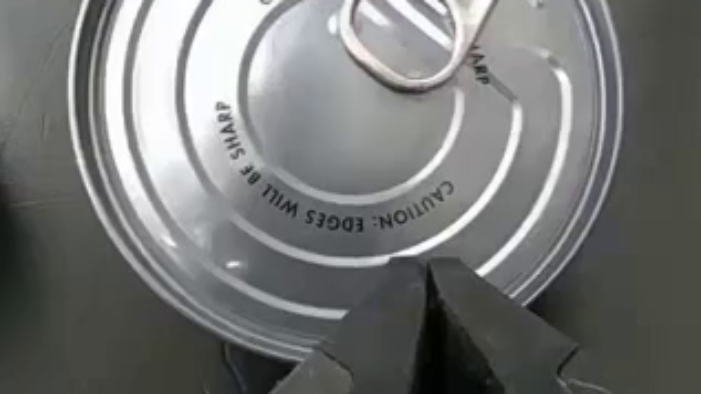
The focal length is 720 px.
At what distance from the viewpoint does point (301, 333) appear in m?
0.113

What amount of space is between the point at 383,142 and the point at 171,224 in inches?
1.44

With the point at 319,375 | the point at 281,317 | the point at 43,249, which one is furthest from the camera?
the point at 43,249

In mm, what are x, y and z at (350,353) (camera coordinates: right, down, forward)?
(0, 16, 74)

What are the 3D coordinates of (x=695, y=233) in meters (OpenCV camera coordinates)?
(0.069, 0.007, 0.143)

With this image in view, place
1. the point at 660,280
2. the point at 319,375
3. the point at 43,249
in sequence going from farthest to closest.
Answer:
the point at 43,249
the point at 660,280
the point at 319,375

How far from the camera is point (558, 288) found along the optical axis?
0.457 ft

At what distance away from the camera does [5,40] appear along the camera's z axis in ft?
0.716

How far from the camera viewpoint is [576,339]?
0.434 feet

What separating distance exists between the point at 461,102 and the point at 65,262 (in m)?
0.097

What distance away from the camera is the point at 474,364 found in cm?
7.8

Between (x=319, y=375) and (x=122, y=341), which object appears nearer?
(x=319, y=375)

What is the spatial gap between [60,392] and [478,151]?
0.302 ft

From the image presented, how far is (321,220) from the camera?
0.114m

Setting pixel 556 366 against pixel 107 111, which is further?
pixel 107 111

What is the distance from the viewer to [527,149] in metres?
0.117

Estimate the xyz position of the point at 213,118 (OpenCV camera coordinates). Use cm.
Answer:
(-2.2, -1.3, 11.6)

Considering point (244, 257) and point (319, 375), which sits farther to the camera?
point (244, 257)

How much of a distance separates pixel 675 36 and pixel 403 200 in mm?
107

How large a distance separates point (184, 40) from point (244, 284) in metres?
0.041

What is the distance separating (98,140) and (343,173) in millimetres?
41

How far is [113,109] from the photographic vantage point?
0.385 feet

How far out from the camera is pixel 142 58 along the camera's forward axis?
0.117 m
